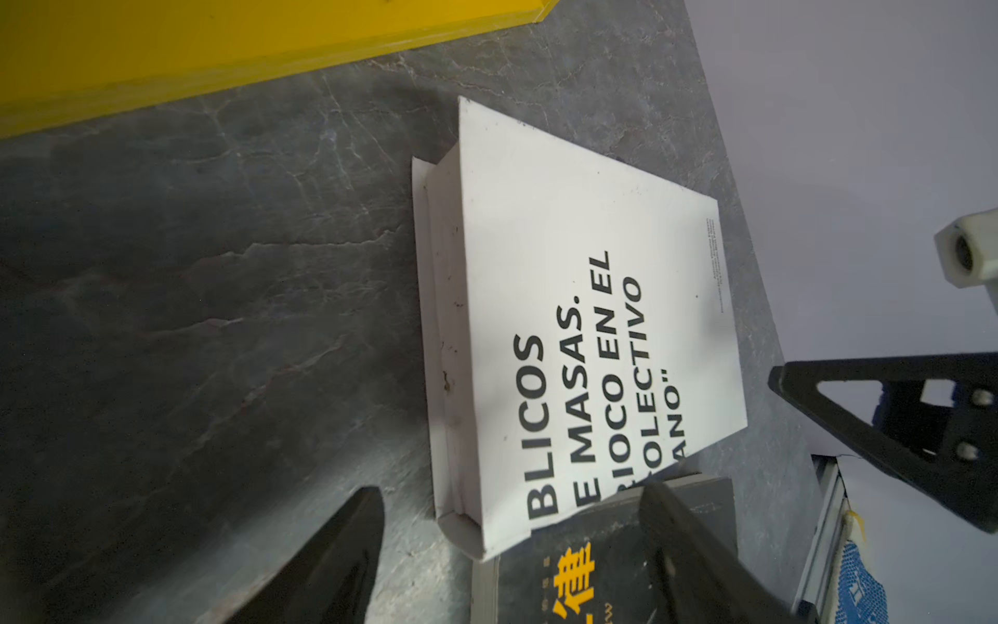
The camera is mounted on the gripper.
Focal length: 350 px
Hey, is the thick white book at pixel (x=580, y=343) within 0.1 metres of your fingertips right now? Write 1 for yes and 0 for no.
1

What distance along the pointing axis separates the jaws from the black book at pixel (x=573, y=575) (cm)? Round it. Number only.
3

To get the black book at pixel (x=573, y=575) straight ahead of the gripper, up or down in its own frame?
down

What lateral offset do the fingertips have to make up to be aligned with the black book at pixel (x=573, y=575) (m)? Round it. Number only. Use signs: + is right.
0.03

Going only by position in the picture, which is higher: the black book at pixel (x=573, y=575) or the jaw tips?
the jaw tips

